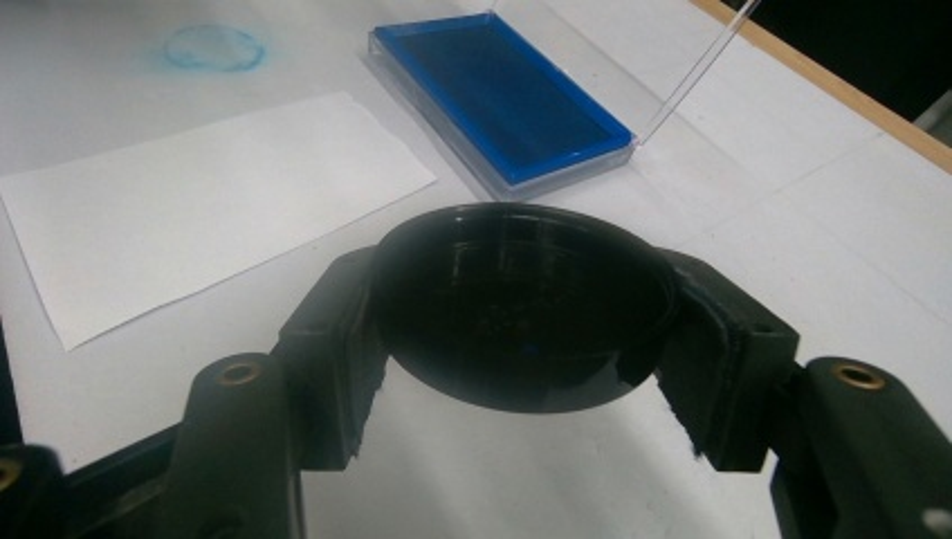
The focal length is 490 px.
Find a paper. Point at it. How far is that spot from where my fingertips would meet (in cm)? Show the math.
Where the fingertips would meet: at (513, 297), depth ≈ 11.2 cm
Paper: at (147, 218), depth ≈ 18.5 cm
Ahead = object depth - fingertip depth = 18.5 - 11.2 = 7.3 cm
Right of the fingertips ≈ -13.4 cm
Down from the fingertips ≈ -2.6 cm
Straight-line distance = sqrt(ahead^2 + right^2 + down^2) = sqrt(7.3^2 + (-13.4)^2 + (-2.6)^2) = 15.5 cm
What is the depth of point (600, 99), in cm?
30.0
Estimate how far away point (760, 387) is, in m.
0.073
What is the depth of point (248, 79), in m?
0.247
